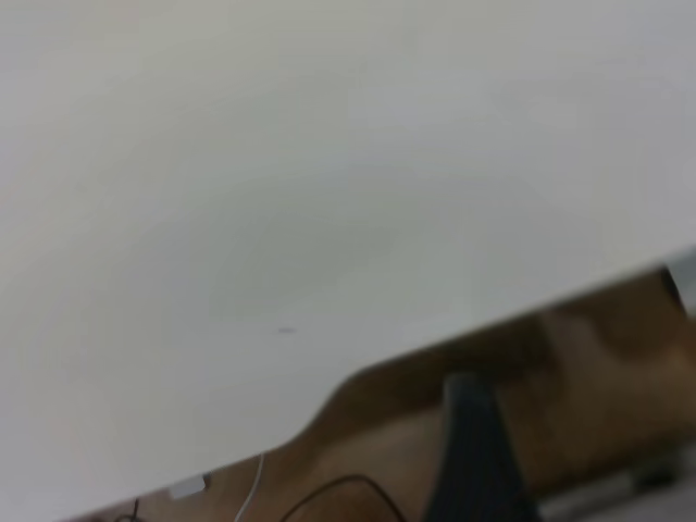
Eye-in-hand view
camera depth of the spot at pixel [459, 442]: 10 centimetres.
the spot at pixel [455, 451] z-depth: 10 centimetres.
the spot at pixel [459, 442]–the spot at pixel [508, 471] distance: 1 centimetre.
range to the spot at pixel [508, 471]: 9 centimetres.
